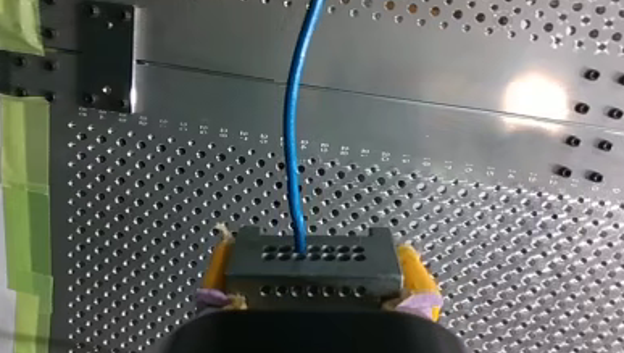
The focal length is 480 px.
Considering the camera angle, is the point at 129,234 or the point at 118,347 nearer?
the point at 129,234

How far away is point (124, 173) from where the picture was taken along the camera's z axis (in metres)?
0.492

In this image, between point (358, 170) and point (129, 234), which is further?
point (129, 234)

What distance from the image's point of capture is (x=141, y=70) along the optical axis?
0.465 m

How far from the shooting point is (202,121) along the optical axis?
0.474 metres

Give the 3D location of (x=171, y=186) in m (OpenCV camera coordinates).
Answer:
(-0.142, 0.010, 0.492)

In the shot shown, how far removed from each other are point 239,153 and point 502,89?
0.254m

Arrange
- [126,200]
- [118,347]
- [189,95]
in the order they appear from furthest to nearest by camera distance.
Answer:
[118,347] > [126,200] > [189,95]

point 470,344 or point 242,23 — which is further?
point 470,344

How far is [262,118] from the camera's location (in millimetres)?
469

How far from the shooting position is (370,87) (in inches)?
17.91

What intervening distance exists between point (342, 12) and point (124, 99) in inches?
8.71

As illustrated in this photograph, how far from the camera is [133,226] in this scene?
50.6cm

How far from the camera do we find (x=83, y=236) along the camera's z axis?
512mm

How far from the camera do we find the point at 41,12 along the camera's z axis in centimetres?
45.7

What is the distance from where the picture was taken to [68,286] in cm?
52.9

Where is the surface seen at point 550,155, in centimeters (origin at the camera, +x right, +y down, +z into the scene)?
(22.4, -2.0, 45.9)

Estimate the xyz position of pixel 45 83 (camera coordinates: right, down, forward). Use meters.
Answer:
(-0.259, -0.091, 0.474)

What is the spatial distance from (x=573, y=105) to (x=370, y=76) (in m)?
0.186

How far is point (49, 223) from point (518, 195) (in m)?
0.479

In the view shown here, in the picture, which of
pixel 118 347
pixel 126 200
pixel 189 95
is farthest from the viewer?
pixel 118 347

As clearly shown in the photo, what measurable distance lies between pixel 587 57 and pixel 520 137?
8.8 centimetres

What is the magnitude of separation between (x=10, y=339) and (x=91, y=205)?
0.661ft
